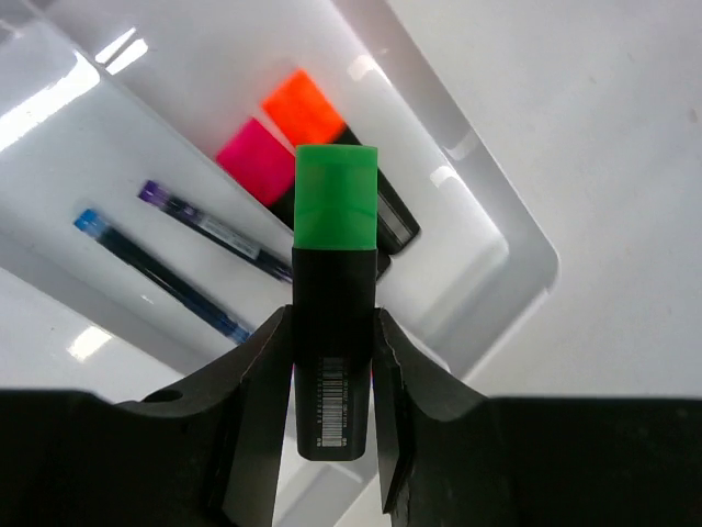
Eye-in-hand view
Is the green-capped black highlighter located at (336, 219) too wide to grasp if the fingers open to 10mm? yes
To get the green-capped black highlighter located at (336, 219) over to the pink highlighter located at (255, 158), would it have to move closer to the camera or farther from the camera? farther
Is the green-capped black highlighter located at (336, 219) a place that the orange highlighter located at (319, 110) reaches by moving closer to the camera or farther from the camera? closer
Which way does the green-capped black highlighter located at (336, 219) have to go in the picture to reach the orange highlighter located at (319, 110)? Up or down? up
